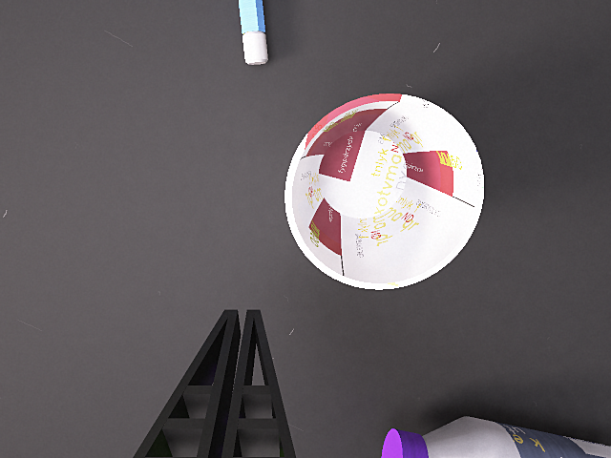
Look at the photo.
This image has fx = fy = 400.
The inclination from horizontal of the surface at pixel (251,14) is 2°.
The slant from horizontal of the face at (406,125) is 77°.
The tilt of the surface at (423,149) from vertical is 13°.
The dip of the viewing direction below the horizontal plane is 74°.
